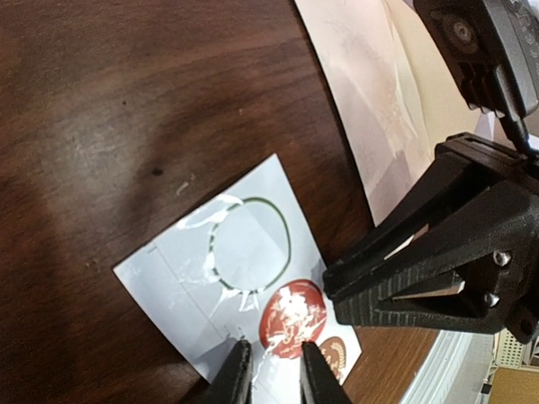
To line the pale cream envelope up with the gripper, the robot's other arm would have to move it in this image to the left.
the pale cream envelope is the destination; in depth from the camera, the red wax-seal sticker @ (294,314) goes farther
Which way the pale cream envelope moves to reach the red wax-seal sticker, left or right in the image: left.
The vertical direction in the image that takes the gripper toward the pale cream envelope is up.
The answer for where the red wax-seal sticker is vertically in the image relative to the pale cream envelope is down.
